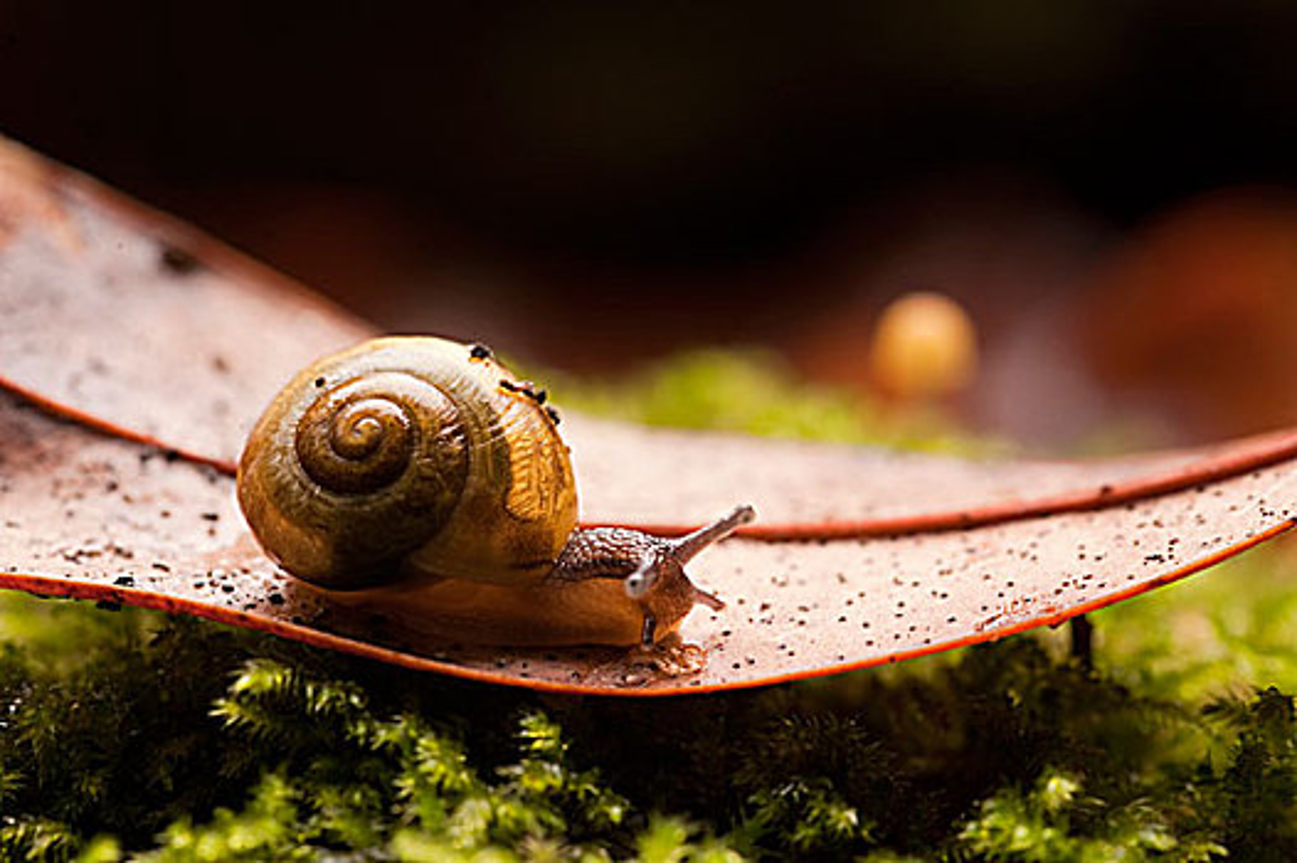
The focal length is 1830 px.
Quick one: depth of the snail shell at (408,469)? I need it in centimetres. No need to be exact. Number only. 6
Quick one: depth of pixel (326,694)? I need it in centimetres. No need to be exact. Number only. 6
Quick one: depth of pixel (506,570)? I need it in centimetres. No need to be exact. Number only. 6
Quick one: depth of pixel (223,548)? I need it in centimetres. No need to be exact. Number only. 7
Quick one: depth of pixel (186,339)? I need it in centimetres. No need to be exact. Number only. 8
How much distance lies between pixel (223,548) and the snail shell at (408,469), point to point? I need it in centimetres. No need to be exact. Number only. 1
